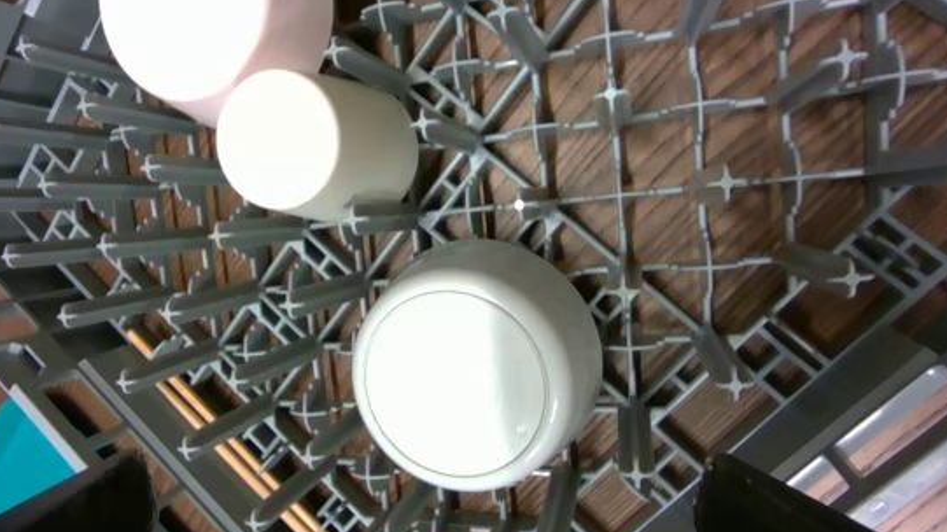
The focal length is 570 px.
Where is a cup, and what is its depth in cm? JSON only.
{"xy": [312, 137], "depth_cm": 22.7}
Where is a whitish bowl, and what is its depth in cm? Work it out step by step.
Pixel: (469, 364)
Endpoints: (389, 455), (566, 278)
Size in pixels = √((566 − 389)² + (455 − 278)²) = 250 px
Physical size ≈ 11.3 cm
Distance = focal length × physical size / size in pixels = 570 × 11.3 / 250 = 25.8 cm
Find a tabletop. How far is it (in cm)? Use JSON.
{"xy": [751, 142], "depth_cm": 27.1}
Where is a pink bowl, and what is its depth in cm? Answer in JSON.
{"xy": [209, 25], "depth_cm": 25.9}
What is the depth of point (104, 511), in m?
0.081
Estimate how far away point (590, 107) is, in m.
0.292
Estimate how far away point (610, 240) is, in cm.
29.7
